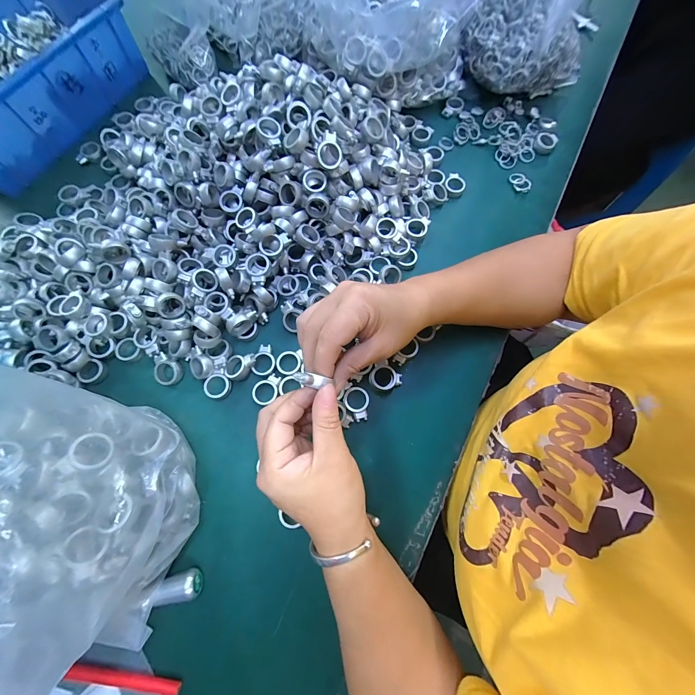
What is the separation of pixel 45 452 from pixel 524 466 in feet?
1.11

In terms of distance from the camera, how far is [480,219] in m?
0.37

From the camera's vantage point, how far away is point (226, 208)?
34.6 cm

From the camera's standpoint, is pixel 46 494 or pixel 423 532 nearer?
pixel 46 494

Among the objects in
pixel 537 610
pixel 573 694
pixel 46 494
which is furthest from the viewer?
pixel 46 494

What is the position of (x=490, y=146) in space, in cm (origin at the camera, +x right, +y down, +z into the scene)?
(19.0, -26.6, 39.9)

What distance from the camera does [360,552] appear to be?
0.21 meters

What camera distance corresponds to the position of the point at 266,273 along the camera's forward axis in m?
0.32

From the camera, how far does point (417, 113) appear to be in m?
0.41

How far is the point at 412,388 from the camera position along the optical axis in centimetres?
31.7

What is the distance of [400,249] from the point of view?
0.36m

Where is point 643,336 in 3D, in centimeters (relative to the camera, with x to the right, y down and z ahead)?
(18.1, -0.7, 18.4)

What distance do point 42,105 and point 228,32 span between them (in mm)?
259

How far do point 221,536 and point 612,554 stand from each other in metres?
0.28

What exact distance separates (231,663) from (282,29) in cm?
71.7

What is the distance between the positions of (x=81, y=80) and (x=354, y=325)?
1.653 feet

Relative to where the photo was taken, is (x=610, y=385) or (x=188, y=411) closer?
(x=610, y=385)

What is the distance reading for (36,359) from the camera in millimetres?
300

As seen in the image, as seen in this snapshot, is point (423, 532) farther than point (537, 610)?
Yes

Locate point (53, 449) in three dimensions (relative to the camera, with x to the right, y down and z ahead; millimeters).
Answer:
(-207, 72, 212)

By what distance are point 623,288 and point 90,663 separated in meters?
0.51

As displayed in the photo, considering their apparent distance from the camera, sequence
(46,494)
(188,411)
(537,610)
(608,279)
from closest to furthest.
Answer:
(537,610) < (46,494) < (608,279) < (188,411)

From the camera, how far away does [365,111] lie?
0.34m
